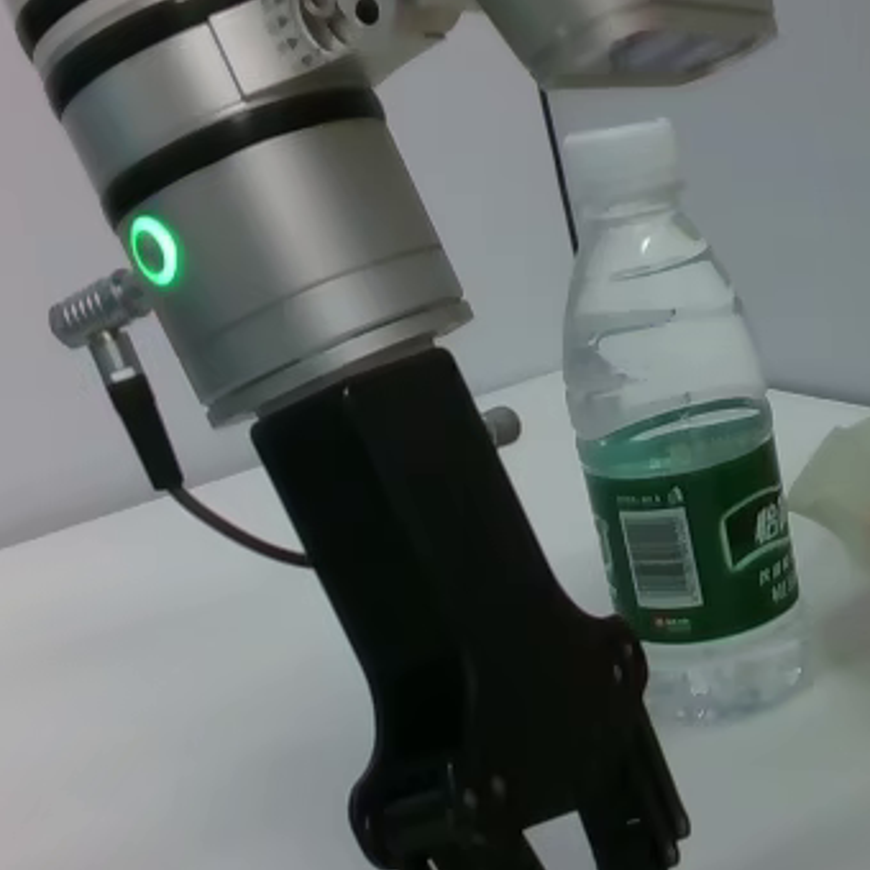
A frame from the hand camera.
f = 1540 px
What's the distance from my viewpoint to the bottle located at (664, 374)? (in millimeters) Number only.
438
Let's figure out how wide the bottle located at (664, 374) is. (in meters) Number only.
0.056
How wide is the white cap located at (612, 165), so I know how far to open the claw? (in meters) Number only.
0.018
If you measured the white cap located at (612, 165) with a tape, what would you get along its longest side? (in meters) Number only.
0.031
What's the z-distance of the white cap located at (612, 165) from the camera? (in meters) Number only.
0.425
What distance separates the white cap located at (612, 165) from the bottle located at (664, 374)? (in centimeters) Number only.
5.9
